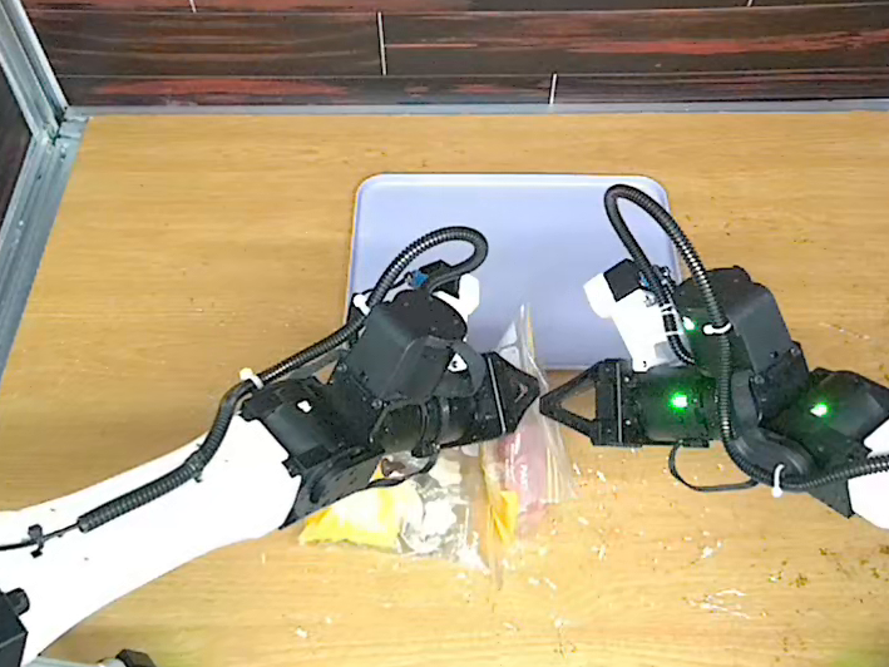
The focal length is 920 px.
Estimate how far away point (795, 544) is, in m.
0.866
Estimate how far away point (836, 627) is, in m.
0.824
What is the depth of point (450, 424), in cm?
69.1
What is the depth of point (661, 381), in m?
0.700
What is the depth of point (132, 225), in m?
1.104
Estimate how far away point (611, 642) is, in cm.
81.9
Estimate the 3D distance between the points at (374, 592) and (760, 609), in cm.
35.0
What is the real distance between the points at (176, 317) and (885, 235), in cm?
83.9
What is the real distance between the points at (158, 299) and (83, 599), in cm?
60.4
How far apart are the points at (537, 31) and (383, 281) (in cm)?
62.6
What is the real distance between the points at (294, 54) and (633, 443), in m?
0.691
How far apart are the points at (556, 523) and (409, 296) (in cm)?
36.4
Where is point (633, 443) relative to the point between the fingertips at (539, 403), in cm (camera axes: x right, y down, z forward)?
6.0, 0.8, -10.0
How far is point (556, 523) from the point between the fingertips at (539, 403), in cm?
16.4
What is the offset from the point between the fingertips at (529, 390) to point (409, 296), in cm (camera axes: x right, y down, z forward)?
-9.9, -9.8, -15.6
